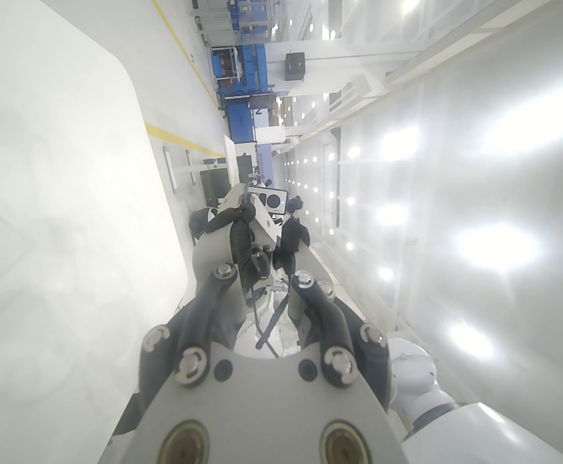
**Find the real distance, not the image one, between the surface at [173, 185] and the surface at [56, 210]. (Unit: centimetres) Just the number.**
202

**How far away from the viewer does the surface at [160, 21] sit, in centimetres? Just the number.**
228

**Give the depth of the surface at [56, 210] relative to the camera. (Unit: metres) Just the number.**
0.26

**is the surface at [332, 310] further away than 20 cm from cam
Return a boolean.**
false

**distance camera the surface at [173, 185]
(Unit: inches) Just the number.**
82

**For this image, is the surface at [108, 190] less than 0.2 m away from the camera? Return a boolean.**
false

